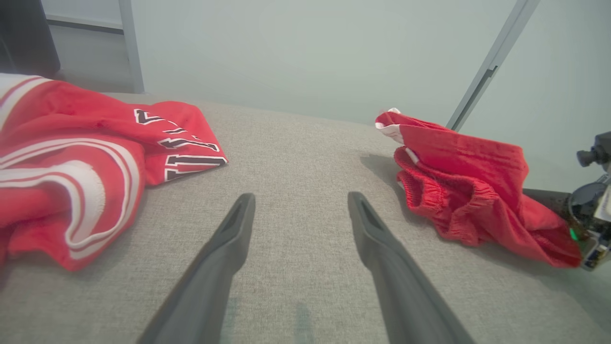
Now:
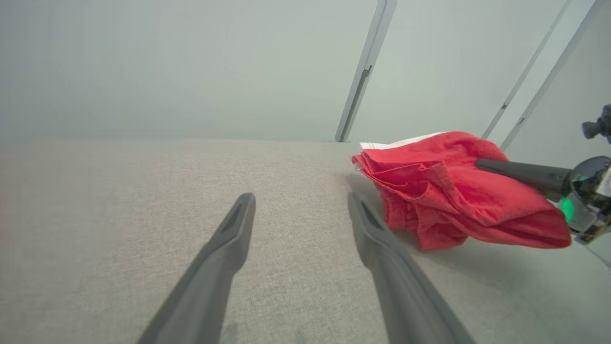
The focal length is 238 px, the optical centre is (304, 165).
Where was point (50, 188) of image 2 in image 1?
[249, 134]
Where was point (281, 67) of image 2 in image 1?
[400, 62]
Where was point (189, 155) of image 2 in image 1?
[331, 128]
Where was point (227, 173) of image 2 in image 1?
[364, 146]
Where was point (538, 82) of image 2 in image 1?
out of view
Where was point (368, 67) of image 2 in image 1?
[493, 67]
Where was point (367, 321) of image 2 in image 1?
[501, 282]
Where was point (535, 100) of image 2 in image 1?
out of view
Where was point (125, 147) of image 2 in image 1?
[284, 116]
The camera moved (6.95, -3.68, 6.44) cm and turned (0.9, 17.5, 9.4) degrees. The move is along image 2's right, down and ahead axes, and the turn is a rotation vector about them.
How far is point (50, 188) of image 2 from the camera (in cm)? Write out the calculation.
In image 1: (249, 134)
Lens distortion: too large to triangulate
Depth by eye: about 21.0 cm
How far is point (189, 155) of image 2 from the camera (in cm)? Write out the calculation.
In image 1: (331, 128)
Lens distortion: small
Without the rotation = (331, 128) rotated by (-0.9, -17.5, -9.4) degrees = (252, 133)
Parallax in x = 252 - 189 = 63 px
Pixels from centre = 252 - 304 = -52 px
Depth = (focal length * move right - pixels from centre * move ahead) / parallax = (238 * 6.95 - (-52) * 6.44) / 63 = (1654.1 - (-334.88)) / 63 = 1988.98 / 63 = 31.6 cm
